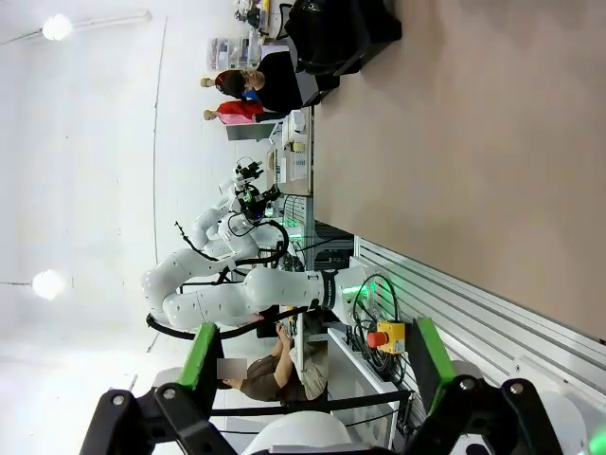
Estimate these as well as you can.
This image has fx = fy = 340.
**Question:** What depth does the camera see pixel <130, 319> at? Tell me briefly.
**Answer:** 4.84m or so.

**Question:** What depth does the camera see pixel <431, 292> at? Tell me briefly.
**Answer:** 0.73m or so.

**Question:** What depth does the camera see pixel <364, 302> at? Tell me briefly.
**Answer:** 1.06m or so.

**Question:** What depth does the camera see pixel <523, 153> at? Tell me briefly.
**Answer:** 0.30m or so.

**Question:** What depth does the camera see pixel <147, 186> at? Tell me briefly.
**Answer:** 4.92m or so.

